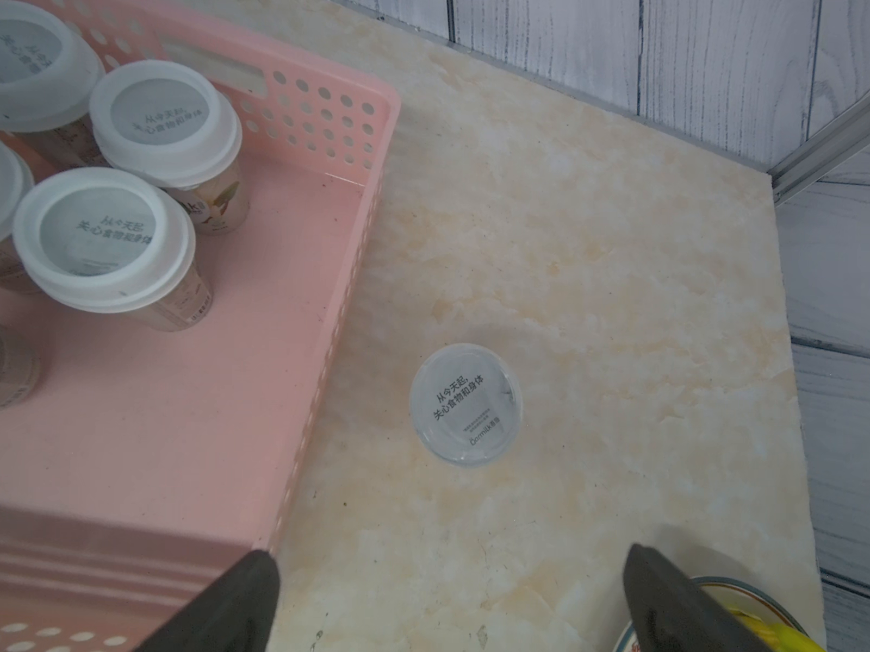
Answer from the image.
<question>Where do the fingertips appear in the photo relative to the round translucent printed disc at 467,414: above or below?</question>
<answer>below</answer>
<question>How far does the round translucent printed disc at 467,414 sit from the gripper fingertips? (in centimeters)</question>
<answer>12.4 cm</answer>
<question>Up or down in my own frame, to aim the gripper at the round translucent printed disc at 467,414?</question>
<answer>down</answer>
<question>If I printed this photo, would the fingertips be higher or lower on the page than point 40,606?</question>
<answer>higher</answer>
